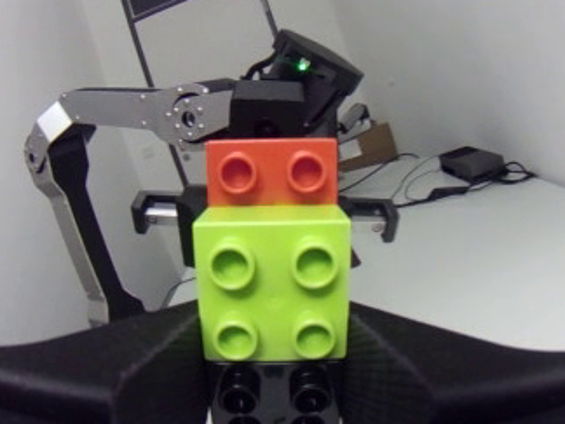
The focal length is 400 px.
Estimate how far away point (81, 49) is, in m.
2.387
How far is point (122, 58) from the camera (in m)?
2.661
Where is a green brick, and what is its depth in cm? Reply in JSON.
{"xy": [271, 248], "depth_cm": 8.4}
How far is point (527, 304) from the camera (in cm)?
47.3
